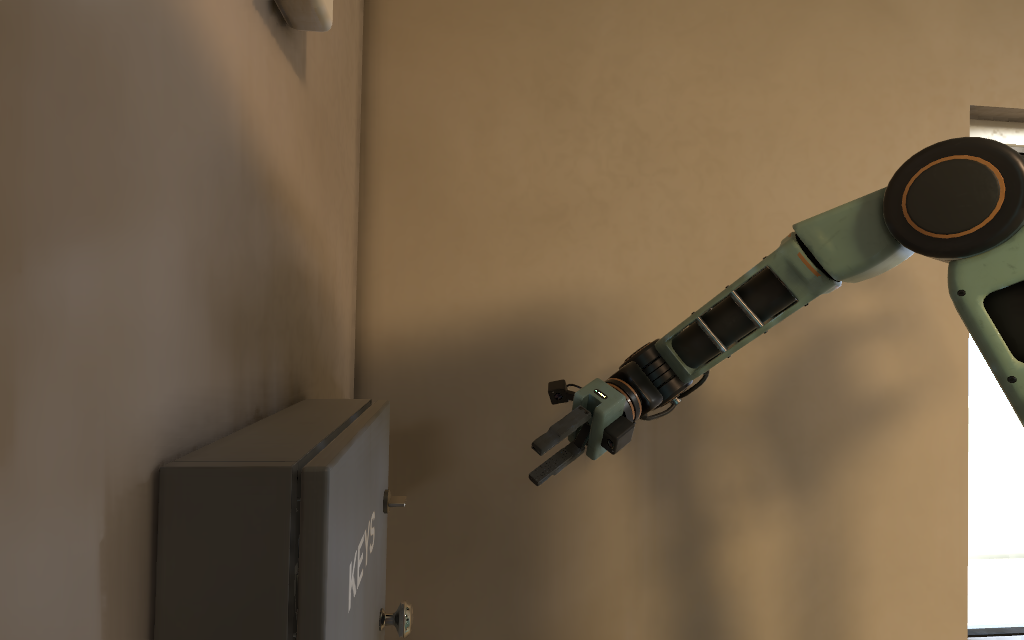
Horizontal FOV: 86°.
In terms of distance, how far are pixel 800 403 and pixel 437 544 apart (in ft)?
2.203

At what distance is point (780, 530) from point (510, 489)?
1.582 feet

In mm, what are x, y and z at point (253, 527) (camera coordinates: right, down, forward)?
(-143, 114, 305)

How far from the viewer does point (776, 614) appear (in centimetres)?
96.4

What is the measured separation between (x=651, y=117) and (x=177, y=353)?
853 mm

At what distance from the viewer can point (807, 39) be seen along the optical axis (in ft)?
3.243

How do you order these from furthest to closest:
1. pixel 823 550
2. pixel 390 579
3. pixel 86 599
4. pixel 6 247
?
pixel 823 550 > pixel 390 579 > pixel 86 599 > pixel 6 247

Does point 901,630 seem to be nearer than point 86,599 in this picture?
No

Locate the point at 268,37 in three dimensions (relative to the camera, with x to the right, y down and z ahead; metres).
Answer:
(-0.204, -0.236, 0.463)

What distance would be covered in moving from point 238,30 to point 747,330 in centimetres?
58.6

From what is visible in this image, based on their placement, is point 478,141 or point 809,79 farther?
point 809,79

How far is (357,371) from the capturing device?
0.898 meters

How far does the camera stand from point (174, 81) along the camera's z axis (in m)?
0.312

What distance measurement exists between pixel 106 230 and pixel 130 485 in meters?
0.127

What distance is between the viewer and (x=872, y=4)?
1003 millimetres

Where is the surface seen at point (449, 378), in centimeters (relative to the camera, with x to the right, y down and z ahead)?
(-10.3, 9.6, 91.3)

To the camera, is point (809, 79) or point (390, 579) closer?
point (390, 579)

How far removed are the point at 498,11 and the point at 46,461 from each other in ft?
3.050

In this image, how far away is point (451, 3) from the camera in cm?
92.4

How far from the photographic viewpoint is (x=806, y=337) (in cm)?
97.9

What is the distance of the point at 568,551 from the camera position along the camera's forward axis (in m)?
0.928

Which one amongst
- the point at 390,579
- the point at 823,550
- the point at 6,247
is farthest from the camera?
the point at 823,550

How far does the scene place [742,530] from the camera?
0.961 metres
